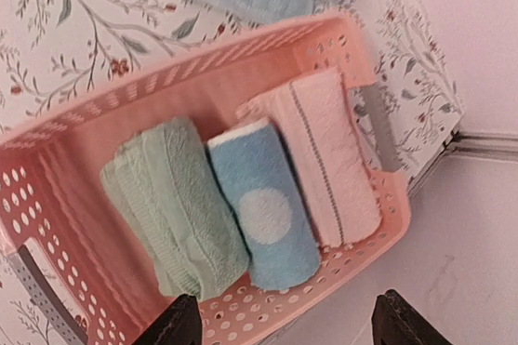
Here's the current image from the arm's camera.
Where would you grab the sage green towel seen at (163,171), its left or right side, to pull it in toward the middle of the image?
right

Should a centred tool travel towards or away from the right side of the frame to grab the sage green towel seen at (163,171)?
away from

